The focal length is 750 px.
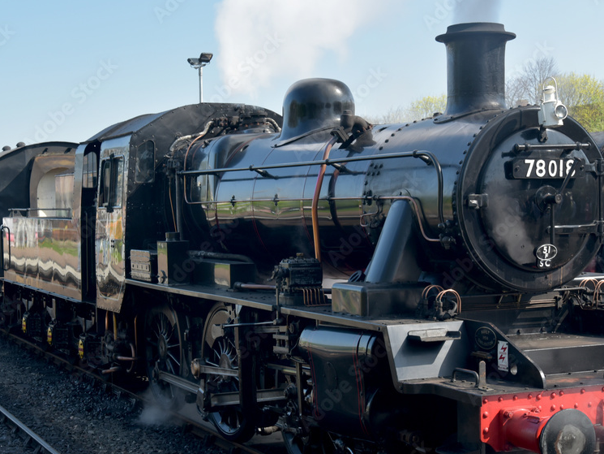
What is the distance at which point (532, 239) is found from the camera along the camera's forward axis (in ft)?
17.0

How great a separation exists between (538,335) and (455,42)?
2.21 metres

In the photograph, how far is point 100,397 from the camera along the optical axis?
9.34 meters

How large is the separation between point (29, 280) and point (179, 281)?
4935 millimetres

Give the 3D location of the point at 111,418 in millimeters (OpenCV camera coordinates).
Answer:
(-2139, 2148, 8366)

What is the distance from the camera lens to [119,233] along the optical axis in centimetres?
846

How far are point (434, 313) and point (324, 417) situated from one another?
1116 millimetres

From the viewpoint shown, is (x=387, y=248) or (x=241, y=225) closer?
(x=387, y=248)

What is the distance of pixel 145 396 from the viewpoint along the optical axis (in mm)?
9162

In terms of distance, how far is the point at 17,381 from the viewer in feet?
34.1

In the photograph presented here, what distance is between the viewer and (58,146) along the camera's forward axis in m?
15.0

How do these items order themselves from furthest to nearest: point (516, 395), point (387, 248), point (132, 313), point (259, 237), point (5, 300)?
point (5, 300) → point (132, 313) → point (259, 237) → point (387, 248) → point (516, 395)

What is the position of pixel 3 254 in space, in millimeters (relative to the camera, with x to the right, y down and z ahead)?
(-5192, 479, 12980)

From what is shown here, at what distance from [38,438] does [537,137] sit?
5431 mm

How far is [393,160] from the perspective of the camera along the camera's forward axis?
558 cm

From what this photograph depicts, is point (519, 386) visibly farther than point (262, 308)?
No

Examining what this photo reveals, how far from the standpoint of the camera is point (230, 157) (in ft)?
25.5

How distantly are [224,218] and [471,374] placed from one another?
11.9ft

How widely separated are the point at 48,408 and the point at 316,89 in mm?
5053

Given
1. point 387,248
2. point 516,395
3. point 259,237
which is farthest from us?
point 259,237

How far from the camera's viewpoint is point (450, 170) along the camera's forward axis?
503cm

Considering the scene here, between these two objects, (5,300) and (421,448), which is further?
(5,300)

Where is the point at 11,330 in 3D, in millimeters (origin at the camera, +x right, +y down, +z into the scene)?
(-5595, 2000, 14351)
